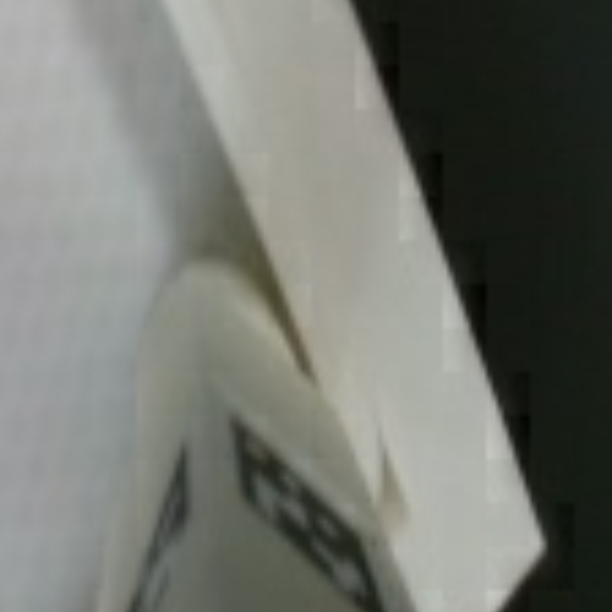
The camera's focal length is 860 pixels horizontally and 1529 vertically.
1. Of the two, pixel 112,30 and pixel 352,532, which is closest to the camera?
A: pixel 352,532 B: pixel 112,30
A: pixel 352,532
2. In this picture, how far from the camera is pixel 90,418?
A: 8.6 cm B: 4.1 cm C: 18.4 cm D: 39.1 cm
C: 18.4 cm
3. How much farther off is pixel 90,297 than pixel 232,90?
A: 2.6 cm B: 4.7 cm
A: 2.6 cm
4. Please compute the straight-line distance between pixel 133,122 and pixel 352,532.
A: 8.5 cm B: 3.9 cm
A: 8.5 cm
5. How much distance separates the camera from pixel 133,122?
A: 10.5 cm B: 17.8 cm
B: 17.8 cm
